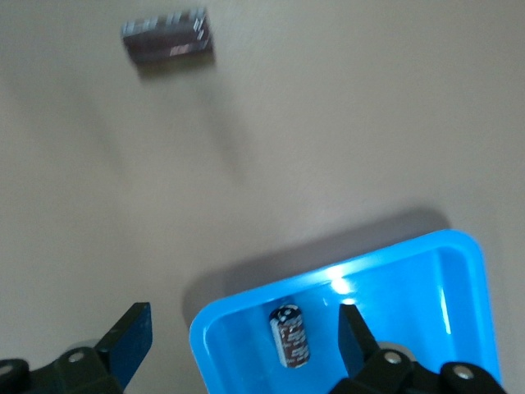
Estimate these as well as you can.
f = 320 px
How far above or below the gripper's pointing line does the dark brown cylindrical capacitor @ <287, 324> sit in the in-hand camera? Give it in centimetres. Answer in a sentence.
On the wrist cam picture, the dark brown cylindrical capacitor @ <287, 324> is away from where the fingers aim, vertically, by 5.3 cm down.
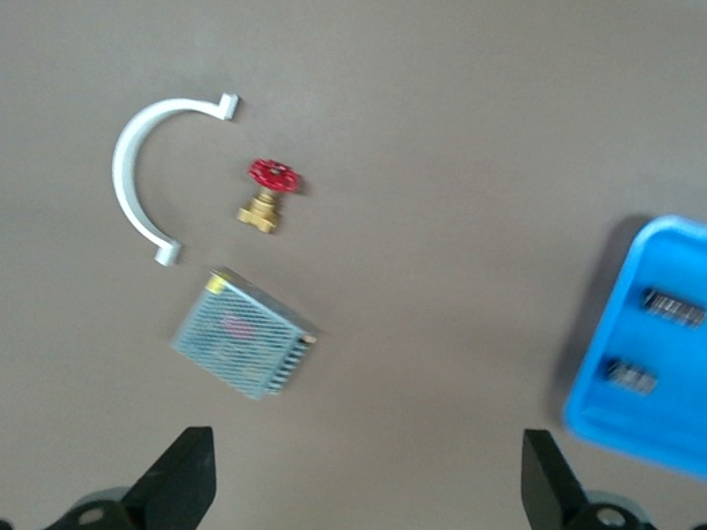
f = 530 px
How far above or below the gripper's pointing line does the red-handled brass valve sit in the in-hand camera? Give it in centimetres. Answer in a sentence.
On the wrist cam picture, the red-handled brass valve is away from where the fingers aim, vertically, by 11.5 cm up.
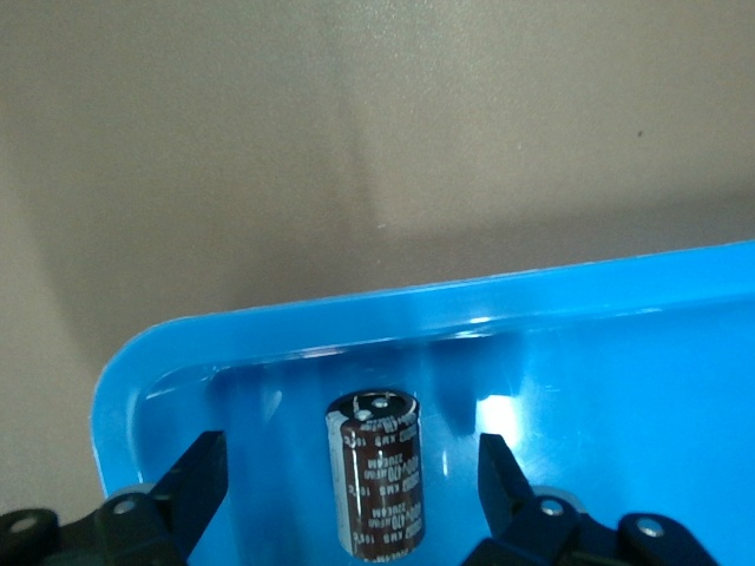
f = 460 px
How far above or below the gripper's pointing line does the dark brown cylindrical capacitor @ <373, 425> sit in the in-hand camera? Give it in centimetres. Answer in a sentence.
On the wrist cam picture, the dark brown cylindrical capacitor is away from where the fingers aim, vertically, by 2.4 cm up.
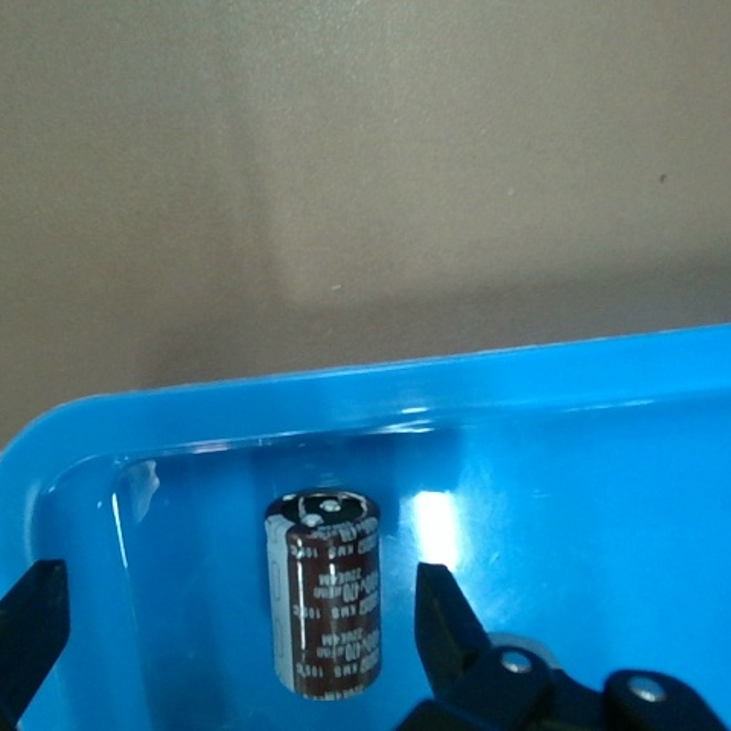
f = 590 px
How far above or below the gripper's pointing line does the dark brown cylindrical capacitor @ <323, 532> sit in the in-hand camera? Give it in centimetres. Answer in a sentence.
On the wrist cam picture, the dark brown cylindrical capacitor is away from where the fingers aim, vertically, by 2.5 cm up.
